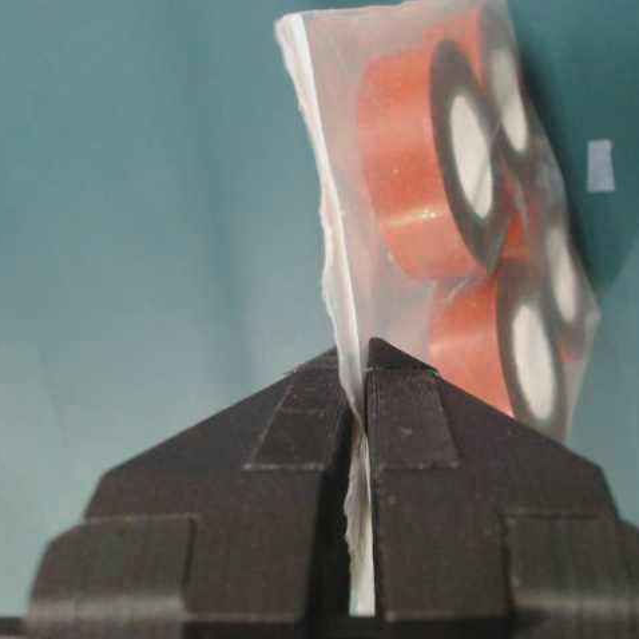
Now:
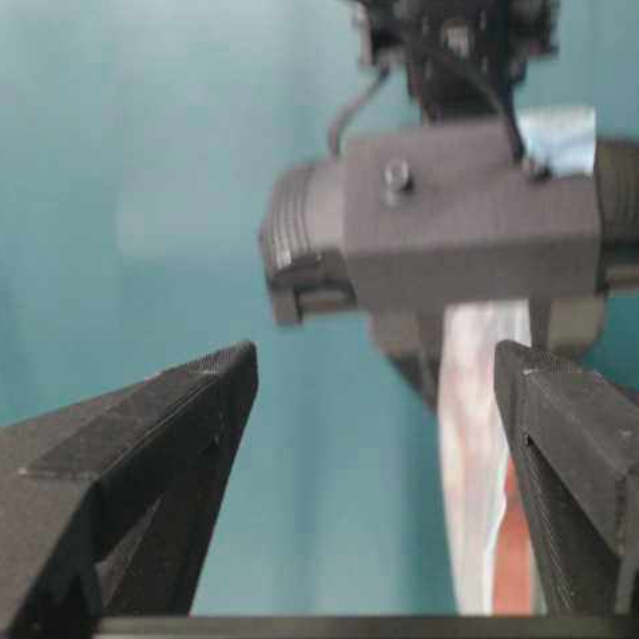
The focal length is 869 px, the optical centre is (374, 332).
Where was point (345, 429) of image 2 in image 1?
[272, 185]
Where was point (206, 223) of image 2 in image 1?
out of view
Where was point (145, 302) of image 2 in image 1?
out of view
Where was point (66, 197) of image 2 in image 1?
out of view
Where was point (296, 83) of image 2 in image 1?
out of view
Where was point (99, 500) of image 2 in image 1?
on the gripper
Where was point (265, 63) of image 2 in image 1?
out of view
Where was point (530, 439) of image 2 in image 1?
on the gripper
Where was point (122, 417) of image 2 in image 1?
on the gripper
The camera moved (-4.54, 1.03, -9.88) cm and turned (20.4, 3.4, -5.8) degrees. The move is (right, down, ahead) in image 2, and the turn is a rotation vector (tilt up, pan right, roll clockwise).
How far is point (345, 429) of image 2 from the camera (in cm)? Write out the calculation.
Match in image 1: (272, 185)
Lens distortion: small
Corrected for the turn = (272, 185) rotated by (-20.4, -3.4, 5.8) degrees = (218, 485)
Parallax in x = 218 - 345 = -127 px
Pixels from centre = 218 - 374 = -156 px
Depth = (focal length * move right - pixels from centre * move ahead) / parallax = (869 * (-4.54) - (-156) * (-9.88)) / (-127) = (-3945.26 - 1541.28) / (-127) = -5486.54 / (-127) = 43.2 cm
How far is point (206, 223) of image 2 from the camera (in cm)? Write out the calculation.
Match in image 1: out of view, so can't triangulate
Depth ~ 44.2 cm
